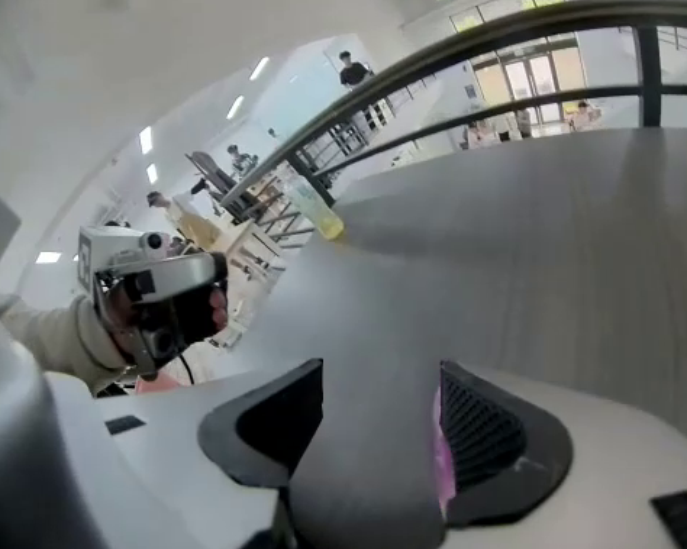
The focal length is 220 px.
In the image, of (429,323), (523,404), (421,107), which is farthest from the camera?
(421,107)

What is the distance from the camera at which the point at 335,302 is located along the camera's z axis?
0.418 metres

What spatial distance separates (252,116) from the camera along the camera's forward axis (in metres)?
4.407

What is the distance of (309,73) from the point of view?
4100mm

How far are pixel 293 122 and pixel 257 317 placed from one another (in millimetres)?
5751

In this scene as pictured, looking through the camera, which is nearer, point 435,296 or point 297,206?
point 435,296

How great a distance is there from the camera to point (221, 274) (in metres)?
0.173

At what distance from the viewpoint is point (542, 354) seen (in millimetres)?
160

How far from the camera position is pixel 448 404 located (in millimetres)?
77

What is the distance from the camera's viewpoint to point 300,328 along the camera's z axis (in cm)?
43.7

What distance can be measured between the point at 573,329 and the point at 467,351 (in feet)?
0.389

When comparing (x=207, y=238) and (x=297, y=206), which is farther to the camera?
(x=207, y=238)

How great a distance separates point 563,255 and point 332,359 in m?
0.359

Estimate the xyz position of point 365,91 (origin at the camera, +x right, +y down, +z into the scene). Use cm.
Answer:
(5.2, -59.3, 57.3)

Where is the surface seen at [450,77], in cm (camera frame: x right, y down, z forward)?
(270.0, -539.0, 411.3)

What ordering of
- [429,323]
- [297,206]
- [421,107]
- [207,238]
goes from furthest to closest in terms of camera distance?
1. [421,107]
2. [207,238]
3. [297,206]
4. [429,323]

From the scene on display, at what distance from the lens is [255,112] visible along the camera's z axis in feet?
14.391

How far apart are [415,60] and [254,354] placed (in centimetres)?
86.3

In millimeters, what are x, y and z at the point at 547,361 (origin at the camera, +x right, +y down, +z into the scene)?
(195, 92, 153)

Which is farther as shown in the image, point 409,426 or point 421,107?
point 421,107

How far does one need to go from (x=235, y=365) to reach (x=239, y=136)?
18.672 feet

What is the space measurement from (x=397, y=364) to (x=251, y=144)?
5878 millimetres

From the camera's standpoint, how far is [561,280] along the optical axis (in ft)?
0.585
